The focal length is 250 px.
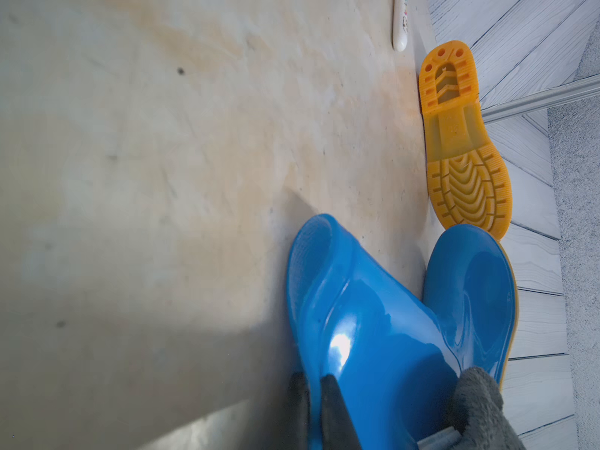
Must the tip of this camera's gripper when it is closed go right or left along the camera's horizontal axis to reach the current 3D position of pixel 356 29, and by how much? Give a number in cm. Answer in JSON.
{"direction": "right", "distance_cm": 3.6}

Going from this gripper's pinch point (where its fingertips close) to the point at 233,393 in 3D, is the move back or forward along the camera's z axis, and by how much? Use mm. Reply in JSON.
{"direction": "back", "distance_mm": 19}

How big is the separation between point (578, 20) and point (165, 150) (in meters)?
0.79

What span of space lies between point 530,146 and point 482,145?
559 millimetres

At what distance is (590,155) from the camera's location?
0.61 meters

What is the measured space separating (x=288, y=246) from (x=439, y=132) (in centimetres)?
30.5

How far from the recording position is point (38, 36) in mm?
48

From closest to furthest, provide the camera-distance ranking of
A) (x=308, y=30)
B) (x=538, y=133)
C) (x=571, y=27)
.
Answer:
1. (x=308, y=30)
2. (x=571, y=27)
3. (x=538, y=133)

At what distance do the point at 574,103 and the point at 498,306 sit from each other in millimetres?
758

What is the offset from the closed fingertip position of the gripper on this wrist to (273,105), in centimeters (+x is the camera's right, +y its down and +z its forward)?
(-1.1, -9.7, 0.7)

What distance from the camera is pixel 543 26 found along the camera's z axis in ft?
1.63

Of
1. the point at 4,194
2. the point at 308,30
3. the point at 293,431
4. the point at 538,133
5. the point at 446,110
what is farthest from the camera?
the point at 538,133

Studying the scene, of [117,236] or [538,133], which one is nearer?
[117,236]

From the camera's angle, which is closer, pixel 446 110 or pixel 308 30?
pixel 308 30

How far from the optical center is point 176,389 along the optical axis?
2.42 inches

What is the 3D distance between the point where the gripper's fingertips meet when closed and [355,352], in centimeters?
2.9

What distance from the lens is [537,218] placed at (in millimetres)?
640

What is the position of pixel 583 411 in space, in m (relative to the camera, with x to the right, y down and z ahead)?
(0.654, 0.401, 0.554)

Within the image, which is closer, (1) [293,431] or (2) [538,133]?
(1) [293,431]

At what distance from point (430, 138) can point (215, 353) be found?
1.136 feet

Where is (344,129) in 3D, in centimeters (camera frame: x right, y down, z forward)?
(2.6, -5.2, 14.8)

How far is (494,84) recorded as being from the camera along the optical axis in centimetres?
63.8

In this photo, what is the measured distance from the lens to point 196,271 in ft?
0.22

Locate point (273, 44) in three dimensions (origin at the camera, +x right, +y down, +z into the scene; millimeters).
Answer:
(-10, -67, 102)

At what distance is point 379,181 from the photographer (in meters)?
0.19

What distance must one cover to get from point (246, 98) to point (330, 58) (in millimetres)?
77

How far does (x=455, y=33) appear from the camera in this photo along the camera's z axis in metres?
0.50
